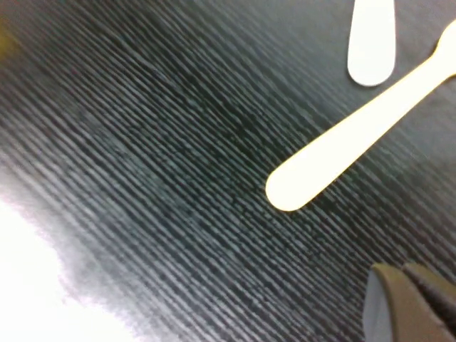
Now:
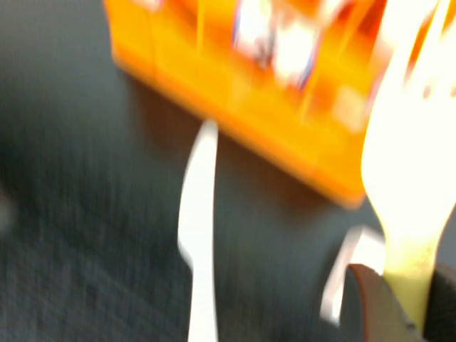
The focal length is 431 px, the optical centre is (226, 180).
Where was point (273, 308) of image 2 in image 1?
out of view
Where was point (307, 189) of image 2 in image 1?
out of view
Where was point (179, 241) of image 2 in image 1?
out of view
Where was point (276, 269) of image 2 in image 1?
out of view
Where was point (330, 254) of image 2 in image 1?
out of view
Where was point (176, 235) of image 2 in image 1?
out of view
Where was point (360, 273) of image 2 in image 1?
on the gripper
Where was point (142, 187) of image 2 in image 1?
out of view
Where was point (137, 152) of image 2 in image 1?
out of view
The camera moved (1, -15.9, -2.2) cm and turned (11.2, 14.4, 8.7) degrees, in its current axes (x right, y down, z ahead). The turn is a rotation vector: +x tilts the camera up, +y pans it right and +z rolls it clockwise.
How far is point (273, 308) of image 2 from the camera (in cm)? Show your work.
Same point in image 1: out of view, so can't triangulate
Estimated depth ≈ 28.9 cm
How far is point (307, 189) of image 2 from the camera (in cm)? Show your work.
Same point in image 1: out of view, so can't triangulate
Estimated depth ≈ 31.1 cm
